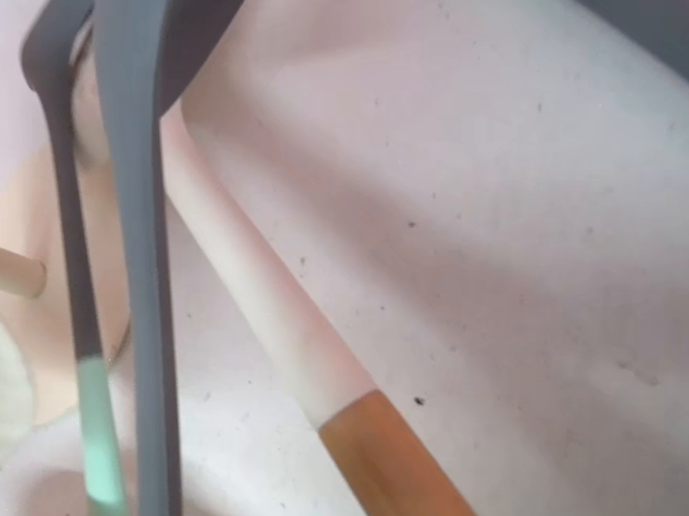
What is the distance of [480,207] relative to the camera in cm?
17.9

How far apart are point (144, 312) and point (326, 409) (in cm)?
6.2

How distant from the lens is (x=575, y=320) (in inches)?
6.47

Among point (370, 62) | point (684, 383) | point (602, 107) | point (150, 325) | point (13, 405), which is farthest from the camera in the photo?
point (370, 62)

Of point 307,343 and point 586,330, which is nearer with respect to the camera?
point 307,343

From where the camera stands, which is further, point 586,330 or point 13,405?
point 586,330

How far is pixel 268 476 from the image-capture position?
0.18 m

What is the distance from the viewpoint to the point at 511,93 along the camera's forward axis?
0.18 metres

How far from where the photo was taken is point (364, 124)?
198 millimetres

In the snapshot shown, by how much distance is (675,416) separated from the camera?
0.15m

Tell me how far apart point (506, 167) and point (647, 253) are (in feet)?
0.13

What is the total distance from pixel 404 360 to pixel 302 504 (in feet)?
0.18

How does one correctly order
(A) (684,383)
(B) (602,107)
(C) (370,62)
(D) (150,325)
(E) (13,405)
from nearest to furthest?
(D) (150,325), (E) (13,405), (A) (684,383), (B) (602,107), (C) (370,62)

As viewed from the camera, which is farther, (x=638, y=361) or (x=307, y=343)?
(x=638, y=361)

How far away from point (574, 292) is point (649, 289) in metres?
0.01

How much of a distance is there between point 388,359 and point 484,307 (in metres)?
0.03

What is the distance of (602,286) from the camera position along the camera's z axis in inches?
6.48

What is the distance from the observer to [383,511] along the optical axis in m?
0.12

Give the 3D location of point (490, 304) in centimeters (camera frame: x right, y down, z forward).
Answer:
(3.7, 1.3, 17.2)

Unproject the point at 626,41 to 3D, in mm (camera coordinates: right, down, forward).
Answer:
(68, -52, 178)

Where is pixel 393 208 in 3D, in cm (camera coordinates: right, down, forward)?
(1.3, -1.4, 18.7)

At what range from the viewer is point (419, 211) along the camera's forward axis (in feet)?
0.60
